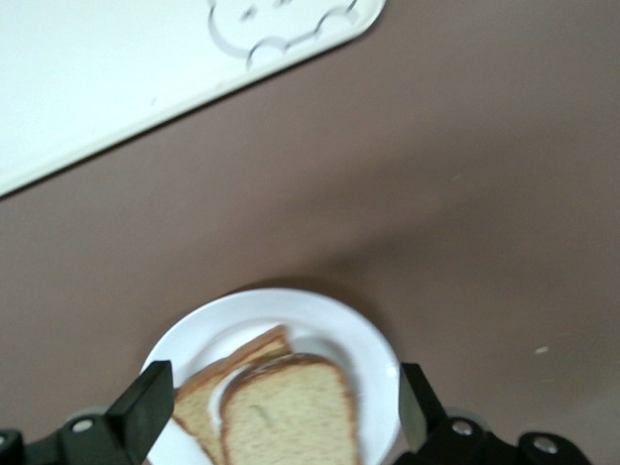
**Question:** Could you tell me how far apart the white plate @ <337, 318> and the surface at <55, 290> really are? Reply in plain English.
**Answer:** It comes to 0.237m.

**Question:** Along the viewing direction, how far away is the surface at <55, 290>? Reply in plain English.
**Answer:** I'd estimate 0.321m.

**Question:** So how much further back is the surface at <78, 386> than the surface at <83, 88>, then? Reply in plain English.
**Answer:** Roughly 0.057m farther from the camera.

